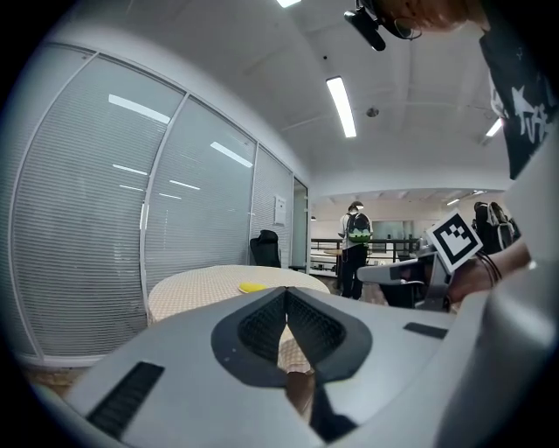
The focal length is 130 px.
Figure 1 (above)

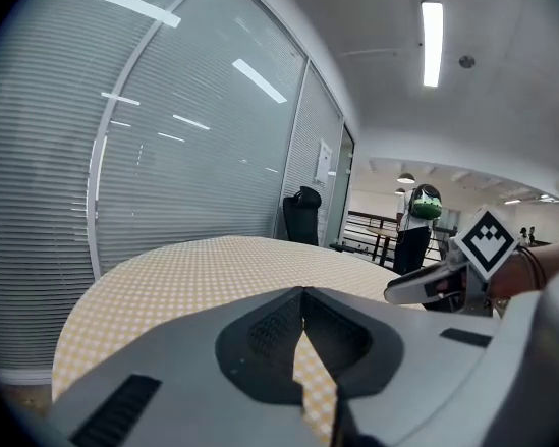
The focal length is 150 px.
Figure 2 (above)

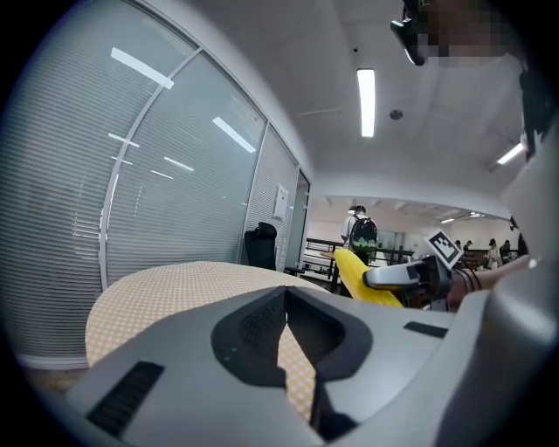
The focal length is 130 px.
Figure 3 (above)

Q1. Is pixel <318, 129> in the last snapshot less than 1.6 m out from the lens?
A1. no

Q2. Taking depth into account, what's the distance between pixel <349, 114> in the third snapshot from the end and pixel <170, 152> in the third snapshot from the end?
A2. 2.28 m

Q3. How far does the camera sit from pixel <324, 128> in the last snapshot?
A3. 2.53 m

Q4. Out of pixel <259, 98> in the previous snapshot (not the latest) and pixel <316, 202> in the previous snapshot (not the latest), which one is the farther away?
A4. pixel <316, 202> in the previous snapshot (not the latest)

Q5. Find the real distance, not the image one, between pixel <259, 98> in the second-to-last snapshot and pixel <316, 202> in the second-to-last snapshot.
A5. 0.88 m

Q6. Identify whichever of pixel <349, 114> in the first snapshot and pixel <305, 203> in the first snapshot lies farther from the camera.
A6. pixel <305, 203> in the first snapshot

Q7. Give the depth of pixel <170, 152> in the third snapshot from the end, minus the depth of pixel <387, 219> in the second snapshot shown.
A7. -1.70 m

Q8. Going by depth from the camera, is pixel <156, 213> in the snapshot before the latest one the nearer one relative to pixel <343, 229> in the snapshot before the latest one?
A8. yes

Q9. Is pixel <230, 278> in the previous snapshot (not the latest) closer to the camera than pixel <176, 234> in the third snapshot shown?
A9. yes

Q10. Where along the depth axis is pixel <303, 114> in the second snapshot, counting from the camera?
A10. 1.14 m

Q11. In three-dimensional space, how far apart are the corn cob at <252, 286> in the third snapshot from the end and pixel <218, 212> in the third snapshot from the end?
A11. 0.89 m

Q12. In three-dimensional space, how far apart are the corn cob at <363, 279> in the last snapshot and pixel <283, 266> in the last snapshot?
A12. 2.11 m

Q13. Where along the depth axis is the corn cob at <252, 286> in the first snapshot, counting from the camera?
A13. 0.62 m

